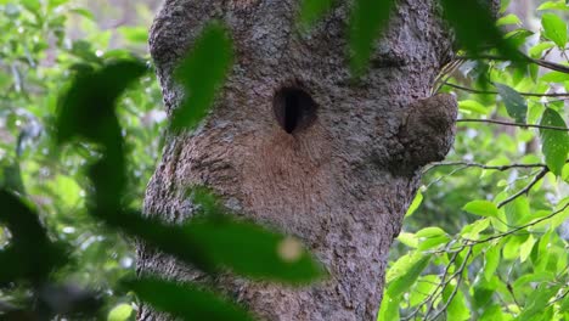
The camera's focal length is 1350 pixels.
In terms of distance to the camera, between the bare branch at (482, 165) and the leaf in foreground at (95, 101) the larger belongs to the bare branch.
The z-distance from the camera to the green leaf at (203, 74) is 1.4 meters.
